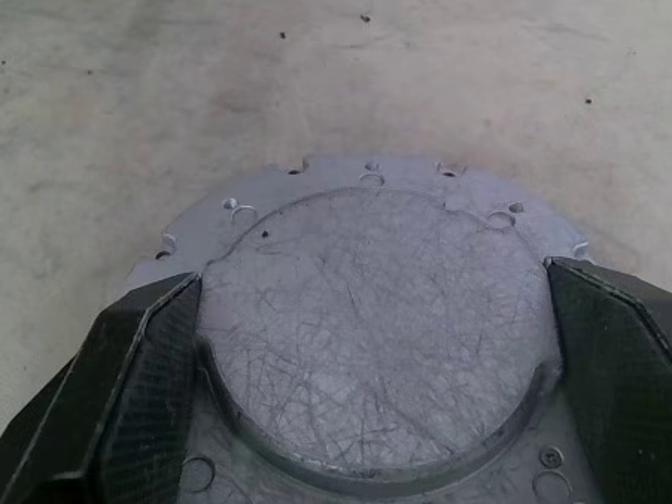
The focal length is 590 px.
[request] Depth of the spot at (221, 451) from the viewer?
(A) 52.5 centimeters
(B) 8.7 centimeters
(C) 15.8 centimeters
(D) 28.8 centimeters
[reply] B
[request] the depth at the spot at (9, 373)?
(A) 11.8 centimeters
(B) 21.9 centimeters
[reply] A
[request] Of the two, the spot at (605, 46) and the spot at (189, 436), which one is farther back?
(A) the spot at (605, 46)
(B) the spot at (189, 436)
[reply] A
[request] distance camera the spot at (656, 33)
(A) 8.3 centimeters
(B) 18.0 centimeters
(C) 12.2 centimeters
[reply] B
[request] From the camera's point of view, is the spot at (45, 179) more than 20 centimeters away?
(A) No
(B) Yes
[reply] A
[request] Estimate how far the spot at (493, 121) lies from the spot at (221, 451) in the physical scene.
(A) 11.7 centimeters
(B) 7.1 centimeters
[reply] A
[request] How far does the spot at (605, 46) sit from the spot at (45, 179)?
(A) 16.5 centimeters
(B) 8.9 centimeters
[reply] A
[request] From the camera, how far is the spot at (493, 121)?
(A) 16.2 centimeters
(B) 51.4 centimeters
(C) 28.9 centimeters
(D) 91.6 centimeters
[reply] A
